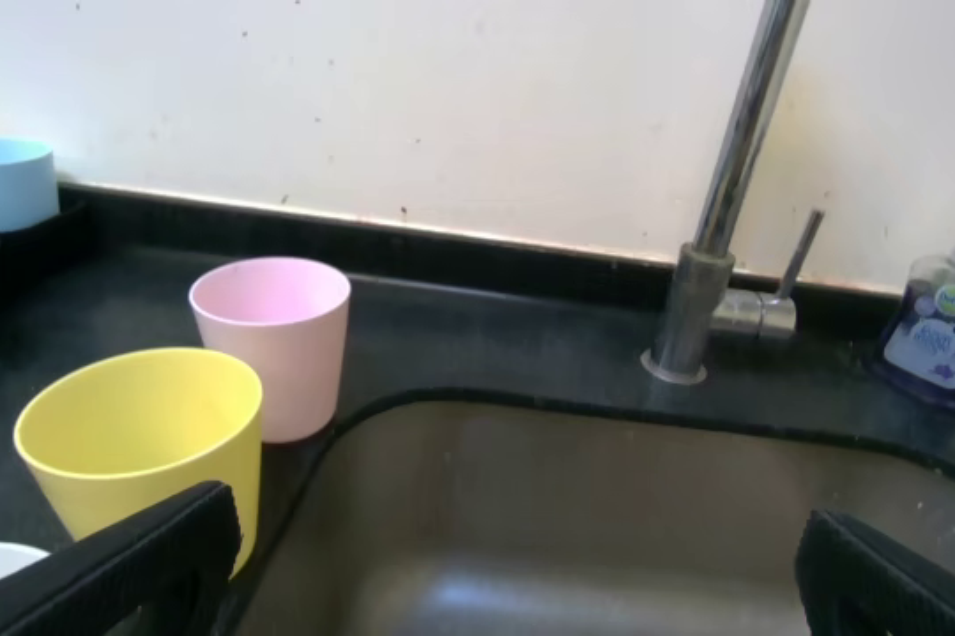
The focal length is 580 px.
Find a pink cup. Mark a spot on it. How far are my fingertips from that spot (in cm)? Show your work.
Where the fingertips would meet: pixel (522, 496), depth ≈ 9.8 cm
Pink cup: pixel (276, 336), depth ≈ 25.6 cm
Forward = object depth − fingertip depth = 25.6 − 9.8 = 15.8 cm
Right of the fingertips ≈ -10.9 cm
Down from the fingertips ≈ -2.4 cm
Straight-line distance = √(forward² + right² + down²) = √(15.8² + (-10.9)² + (-2.4)²) = 19.3 cm
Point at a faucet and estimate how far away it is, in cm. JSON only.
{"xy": [731, 195], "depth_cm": 33.3}
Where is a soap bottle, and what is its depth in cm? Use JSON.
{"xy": [954, 318], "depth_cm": 36.6}
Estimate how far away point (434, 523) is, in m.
0.276
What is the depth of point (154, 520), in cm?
7.8
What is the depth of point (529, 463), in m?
0.311
